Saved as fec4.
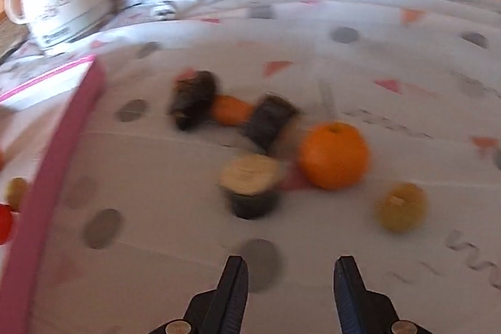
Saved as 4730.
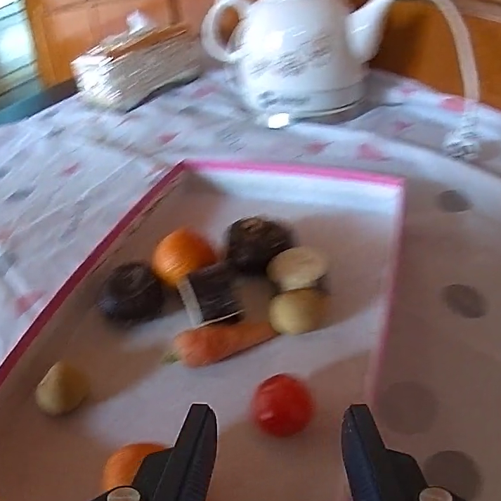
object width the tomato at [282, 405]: 2.9 centimeters.
